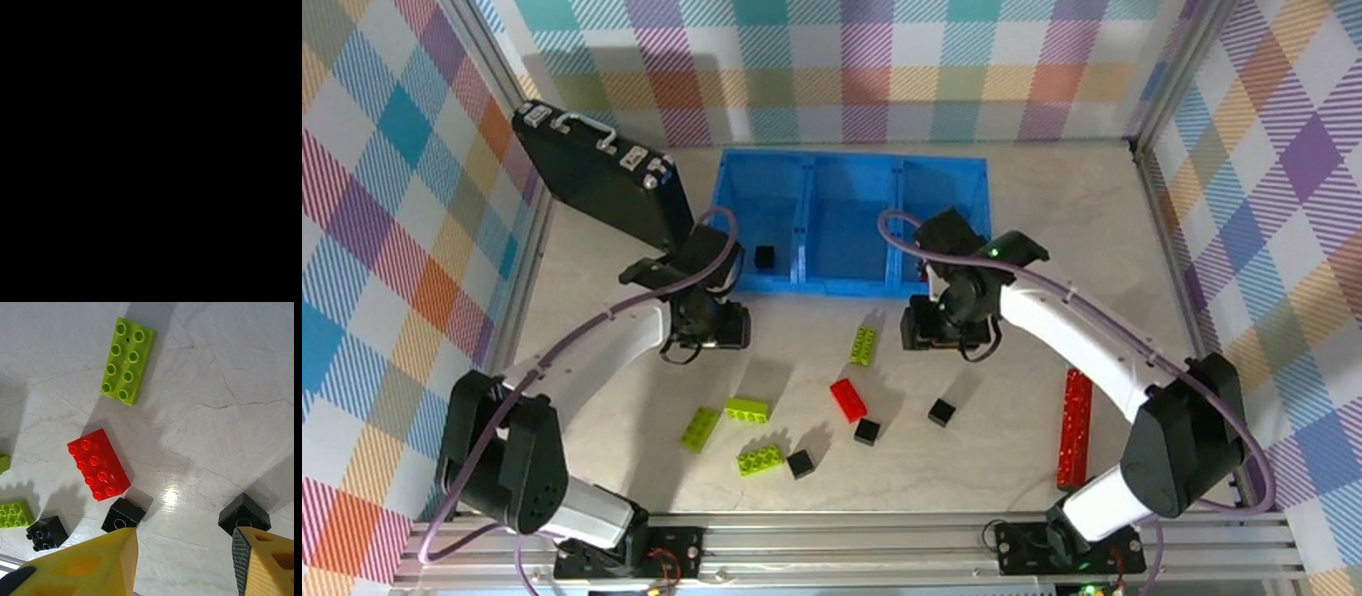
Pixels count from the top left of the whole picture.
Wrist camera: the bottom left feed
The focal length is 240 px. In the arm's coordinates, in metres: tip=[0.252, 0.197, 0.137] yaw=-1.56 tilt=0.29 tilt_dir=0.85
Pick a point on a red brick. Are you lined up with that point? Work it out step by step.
Red brick: at (99, 463)
Where the gripper would land: (216, 452)
Offset right in the picture ≈ -0.104 m
Offset up in the picture ≈ -0.011 m
Picture right, in the arm's axes = (cos(yaw), sin(yaw)) = (cos(-1.56), sin(-1.56)) = (0.011, -1.000)
Picture up, in the arm's axes = (-sin(yaw), cos(yaw)) = (1.000, 0.011)
Move = offset right · picture right + offset up · picture up = -0.104 · (0.011, -1.000) + (-0.011) · (1.000, 0.011) = (-0.012, 0.104) m
New position = tip + move = (0.252, 0.197) + (-0.012, 0.104) = (0.240, 0.301) m
Length of the move = √((-0.012)² + 0.104²) = 0.105 m
Lined up (within 0.02 m)? 0.105 ≥ 0.02, so no
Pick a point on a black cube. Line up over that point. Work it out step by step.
Black cube: at (245, 513)
Where the gripper would land: (216, 452)
Offset right in the picture ≈ 0.027 m
Offset up in the picture ≈ -0.045 m
Picture right, in the arm's axes = (cos(yaw), sin(yaw)) = (cos(-1.56), sin(-1.56)) = (0.011, -1.000)
Picture up, in the arm's axes = (-sin(yaw), cos(yaw)) = (1.000, 0.011)
Move = offset right · picture right + offset up · picture up = 0.027 · (0.011, -1.000) + (-0.045) · (1.000, 0.011) = (-0.045, -0.027) m
New position = tip + move = (0.252, 0.197) + (-0.045, -0.027) = (0.207, 0.170) m
Length of the move = √((-0.045)² + (-0.027)²) = 0.052 m
Lined up already (within 0.02 m)? 0.052 ≥ 0.02, so no
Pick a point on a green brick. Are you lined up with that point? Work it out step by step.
Green brick: at (128, 360)
Where the gripper would land: (216, 452)
Offset right in the picture ≈ -0.071 m
Offset up in the picture ≈ 0.079 m
Picture right, in the arm's axes = (cos(yaw), sin(yaw)) = (cos(-1.56), sin(-1.56)) = (0.011, -1.000)
Picture up, in the arm's axes = (-sin(yaw), cos(yaw)) = (1.000, 0.011)
Move = offset right · picture right + offset up · picture up = -0.071 · (0.011, -1.000) + 0.079 · (1.000, 0.011) = (0.078, 0.072) m
New position = tip + move = (0.252, 0.197) + (0.078, 0.072) = (0.330, 0.269) m
Length of the move = √(0.078² + 0.072²) = 0.106 m
Lined up (within 0.02 m)? 0.106 ≥ 0.02, so no
